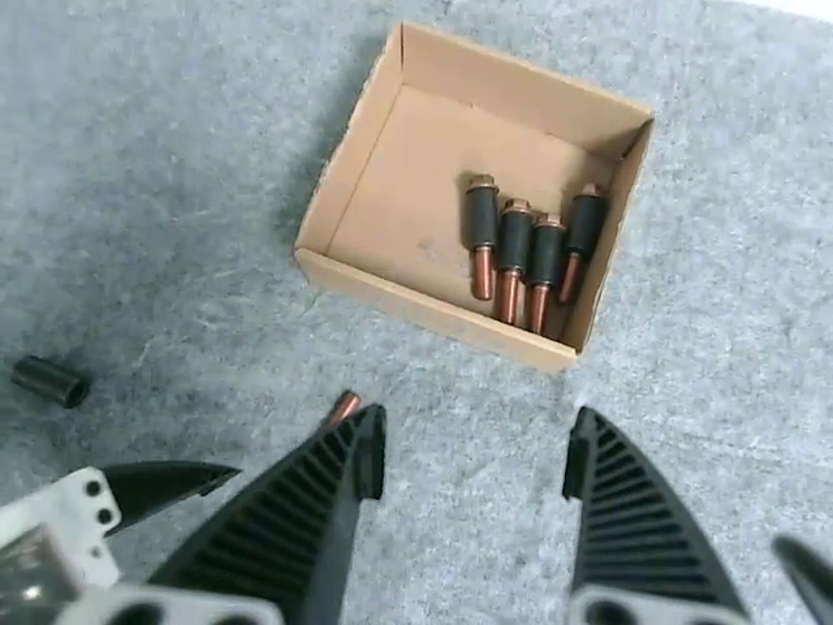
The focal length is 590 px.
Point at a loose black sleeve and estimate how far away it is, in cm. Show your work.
Position in the image: (50, 380)
Edge pixels: (43, 397), (57, 364)
Size in the image = sqrt((57 - 43)^2 + (397 - 364)^2) = 36 px
Physical size ≈ 1.9 cm
Depth = focal length * physical size / size in the image = 590 * 1.9 / 36 = 31.1 cm
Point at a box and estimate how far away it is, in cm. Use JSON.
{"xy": [352, 195], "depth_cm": 35.8}
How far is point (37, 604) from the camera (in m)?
0.170
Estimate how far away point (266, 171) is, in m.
0.363
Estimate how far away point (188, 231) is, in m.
0.351
